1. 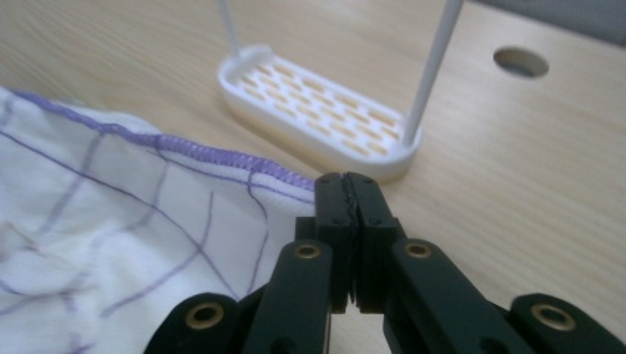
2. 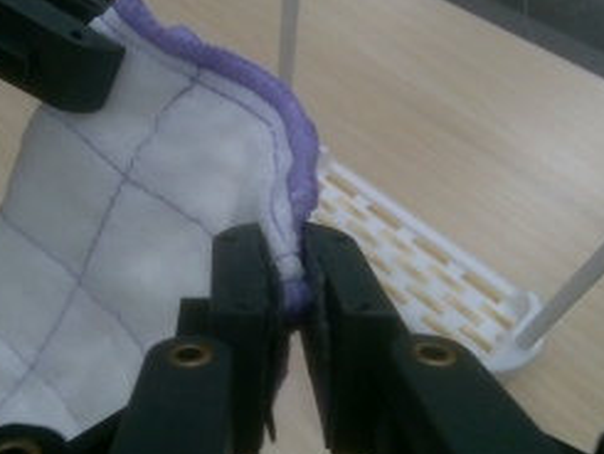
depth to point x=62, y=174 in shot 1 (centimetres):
19.7
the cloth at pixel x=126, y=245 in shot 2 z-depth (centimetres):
14.0
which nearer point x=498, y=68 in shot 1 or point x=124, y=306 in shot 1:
point x=124, y=306 in shot 1
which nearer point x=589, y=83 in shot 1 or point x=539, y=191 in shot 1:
point x=539, y=191 in shot 1
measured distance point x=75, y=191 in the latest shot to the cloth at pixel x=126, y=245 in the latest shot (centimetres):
2.1
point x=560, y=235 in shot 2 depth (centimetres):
33.6
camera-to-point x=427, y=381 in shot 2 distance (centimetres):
6.5
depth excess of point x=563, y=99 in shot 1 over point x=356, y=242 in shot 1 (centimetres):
19.0
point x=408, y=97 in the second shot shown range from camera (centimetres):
40.1
